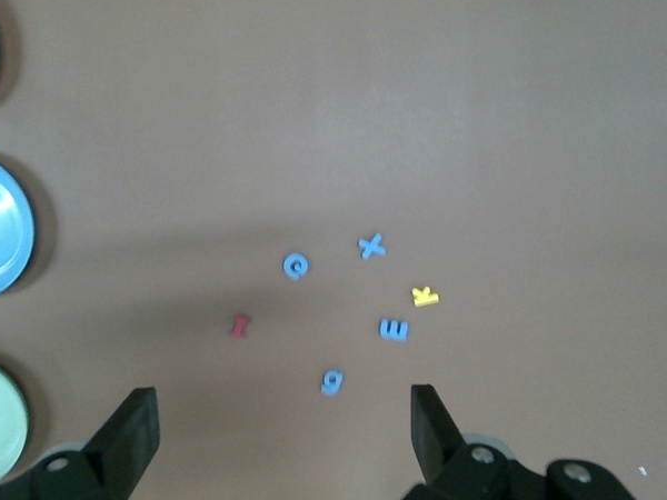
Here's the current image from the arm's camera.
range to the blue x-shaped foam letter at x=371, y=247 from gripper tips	42.4cm.
